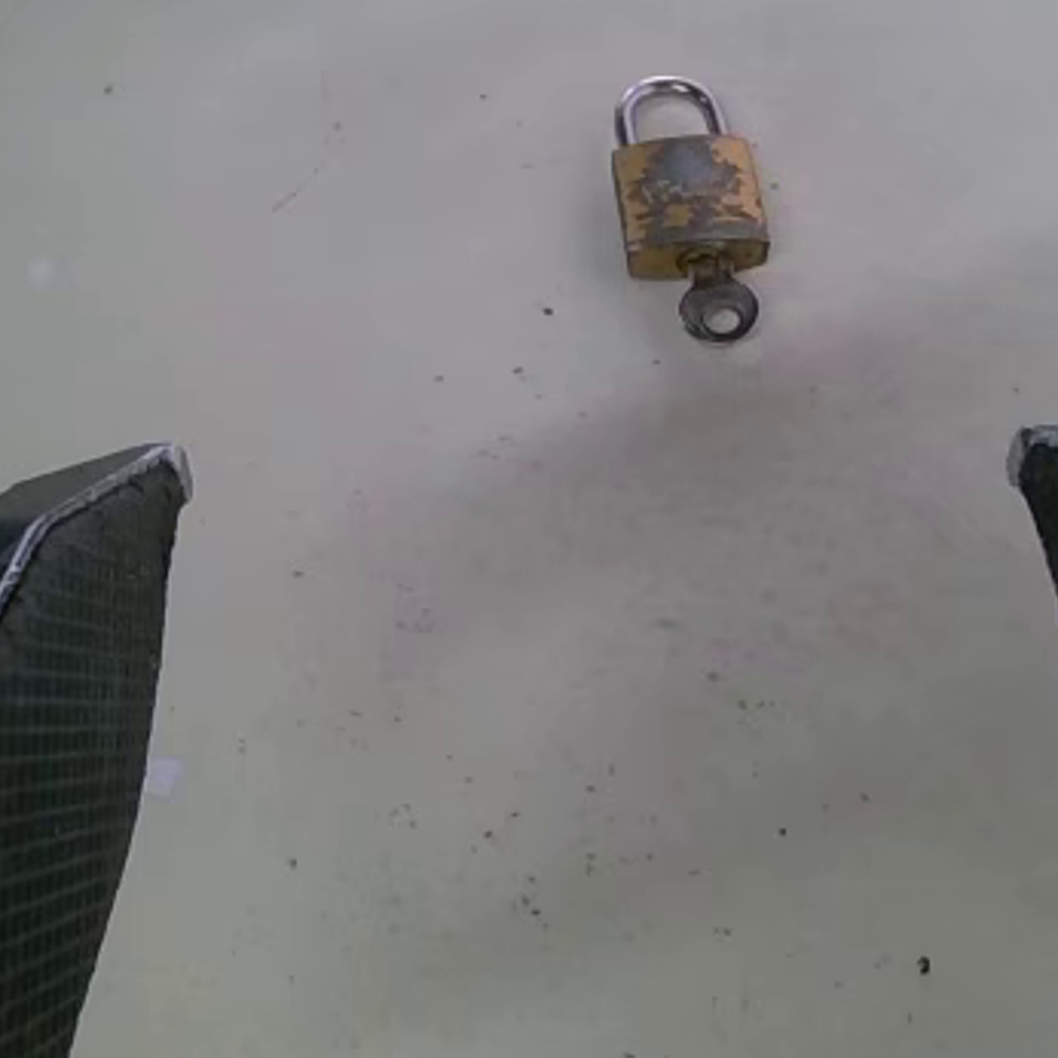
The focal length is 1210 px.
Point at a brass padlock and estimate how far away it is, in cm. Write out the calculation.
Position in the image: (689, 191)
Edge pixels: (623, 220), (758, 198)
Size in pixels = √((758 − 623)² + (220 − 198)²) = 137 px
True size ≈ 2.3 cm
Depth = focal length × true size / size in pixels = 1210 × 2.3 / 137 = 20.3 cm
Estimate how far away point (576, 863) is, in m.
0.15
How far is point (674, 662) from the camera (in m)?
0.16
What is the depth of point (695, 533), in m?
0.17
